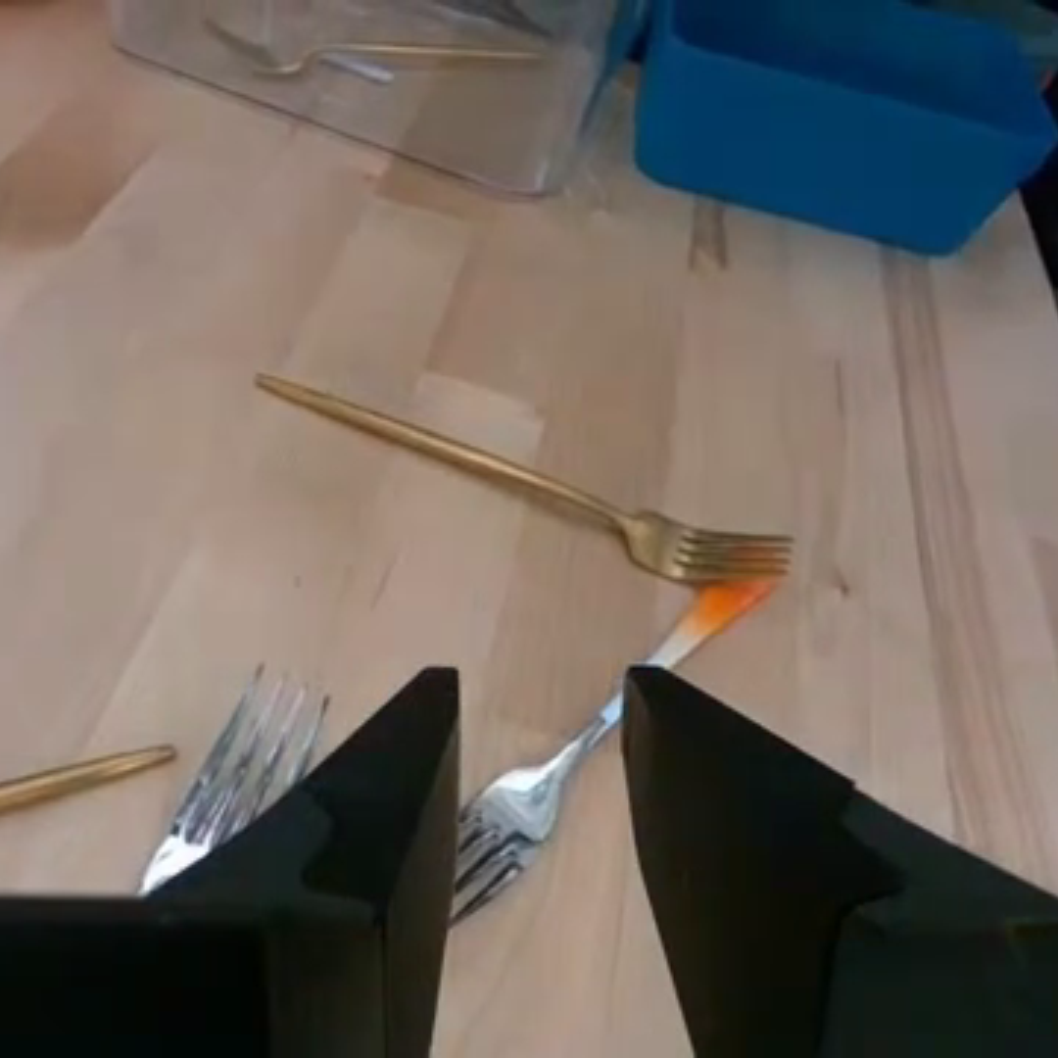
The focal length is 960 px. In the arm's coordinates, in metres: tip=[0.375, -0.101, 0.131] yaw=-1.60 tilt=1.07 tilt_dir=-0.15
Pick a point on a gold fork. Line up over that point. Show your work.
Gold fork: at (692, 556)
Spot straight below the gripper: (364, 1016)
Error right in the picture ≈ 0.099 m
Error up in the picture ≈ 0.140 m
Picture right, in the arm's axes = (cos(yaw), sin(yaw)) = (cos(-1.60), sin(-1.60)) = (-0.029, -1.000)
Picture up, in the arm's axes = (-sin(yaw), cos(yaw)) = (1.000, -0.029)
Move = error right × picture right + error up × picture up = 0.099 × (-0.029, -1.000) + 0.140 × (1.000, -0.029) = (0.137, -0.103) m
New position = tip + move = (0.375, -0.101) + (0.137, -0.103) = (0.512, -0.204) m
Distance to move = √(0.137² + (-0.103)²) = 0.171 m
Lined up before the move (within 0.02 m)? 0.171 ≥ 0.02, so no
